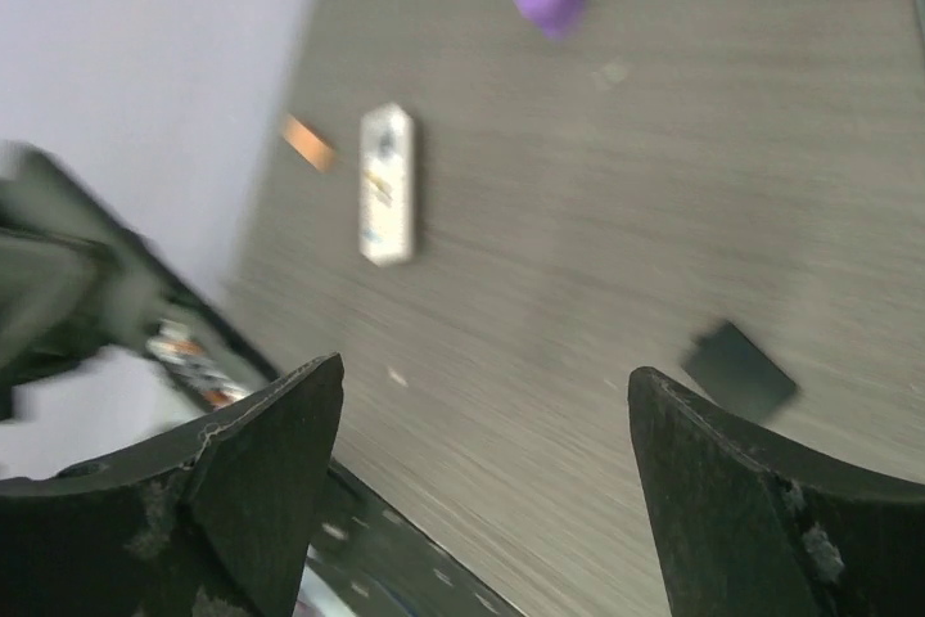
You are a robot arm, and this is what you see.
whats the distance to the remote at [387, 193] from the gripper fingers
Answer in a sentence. The remote at [387, 193] is 36.2 cm away.
